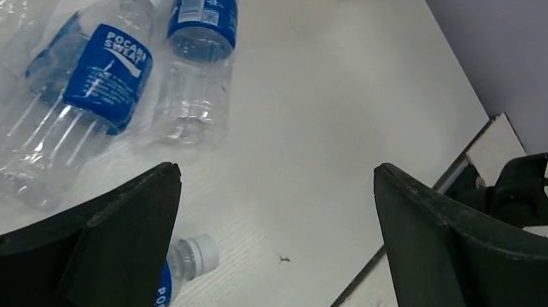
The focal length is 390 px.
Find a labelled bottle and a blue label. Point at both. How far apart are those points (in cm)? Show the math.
Labelled bottle: at (81, 90), depth: about 25.8 cm
Blue label: at (108, 77), depth: about 27.2 cm
Difference in the image plane: about 1.6 cm
Depth difference = 27.2 - 25.8 = 1.4 cm
Total distance = sqrt(difference in the image plane^2 + depth difference^2) = sqrt(1.6^2 + 1.4^2) = 2.1 cm
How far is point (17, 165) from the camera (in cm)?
23.3
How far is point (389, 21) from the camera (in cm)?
62.9
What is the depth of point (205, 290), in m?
0.333
